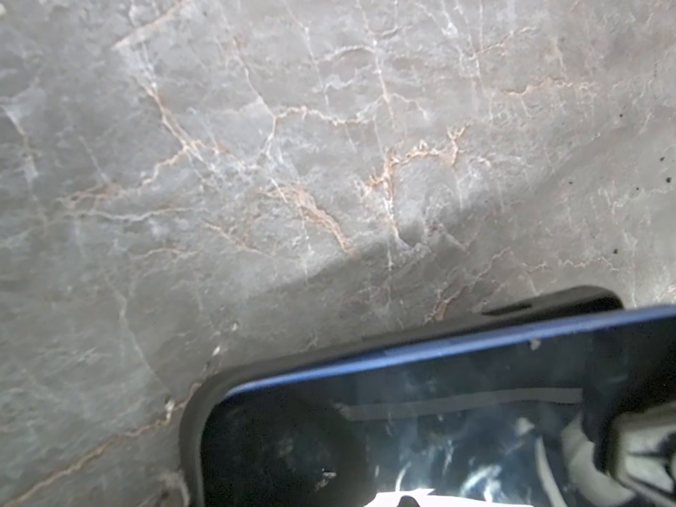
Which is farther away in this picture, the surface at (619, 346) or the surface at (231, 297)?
surface at (619, 346)
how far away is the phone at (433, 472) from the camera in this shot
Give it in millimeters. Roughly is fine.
113
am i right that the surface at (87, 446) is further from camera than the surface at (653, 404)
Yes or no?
no
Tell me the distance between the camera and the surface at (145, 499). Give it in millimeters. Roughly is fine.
95
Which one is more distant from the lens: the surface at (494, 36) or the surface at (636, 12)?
surface at (636, 12)
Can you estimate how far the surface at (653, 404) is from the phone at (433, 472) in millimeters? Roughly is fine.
69
